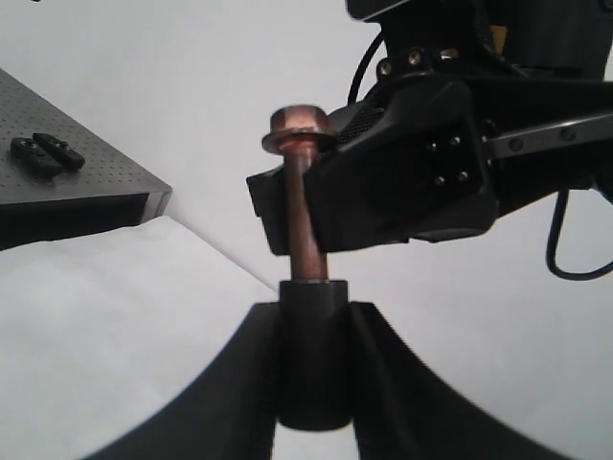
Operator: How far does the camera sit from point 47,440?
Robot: Roughly 43.2 centimetres.
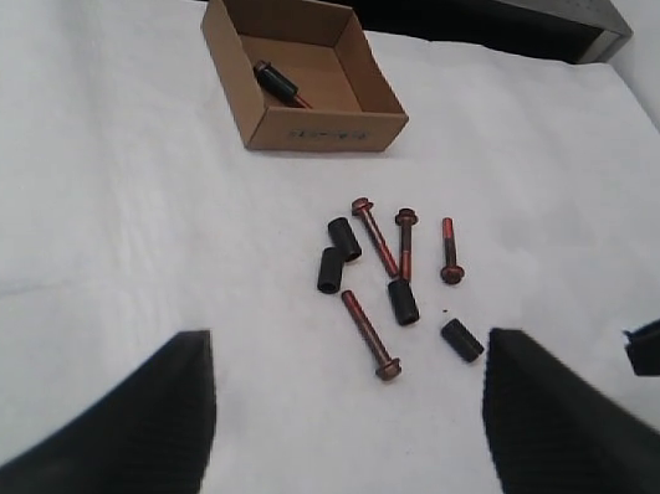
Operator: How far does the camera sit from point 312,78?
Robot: Roughly 60.4 centimetres.
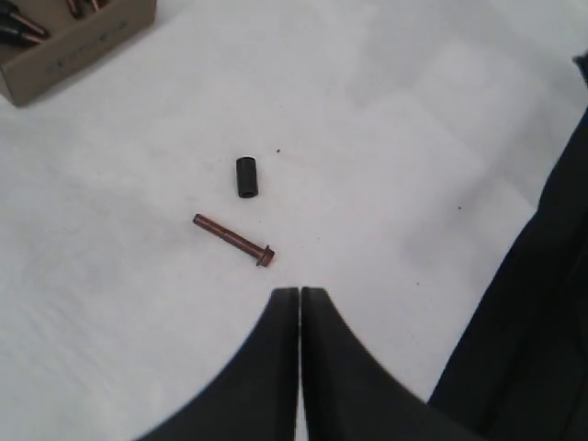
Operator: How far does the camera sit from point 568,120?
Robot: Roughly 54.6 centimetres.
